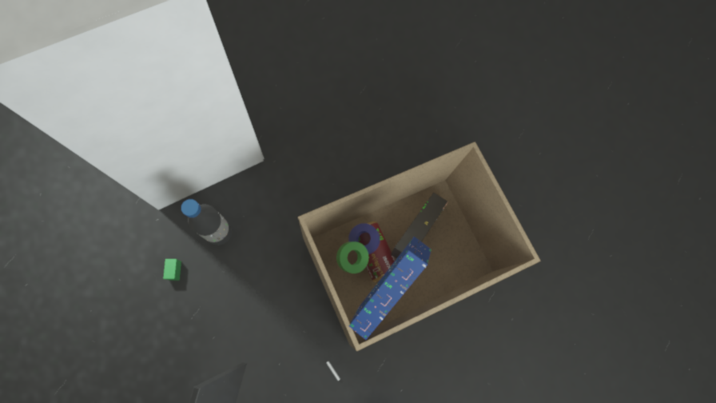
- Out of the bottle seen at x=207, y=222 and the surface at x=184, y=18, which is closer in?
= surface at x=184, y=18
- how far apart the box seen at x=421, y=223 and the bottle seen at x=207, y=222
Report lengths in inches.
= 17.8
- What's the distance to the box seen at x=421, y=223 from the camera position (inches)?
= 39.5
- Camera-to-surface at x=446, y=148 range (inches)?
= 44.5
- please estimate depth for the surface at x=423, y=304
Report lengths in inches.
= 40.2
- From this vantage point, how far off is the surface at x=263, y=173 (inches)?
= 42.4
- How far away does the surface at x=405, y=313 sit from the point where this was shot (inches)?
= 39.9
- Estimate how far from the lens the surface at x=344, y=181 is. Report lengths in inches.
= 42.8
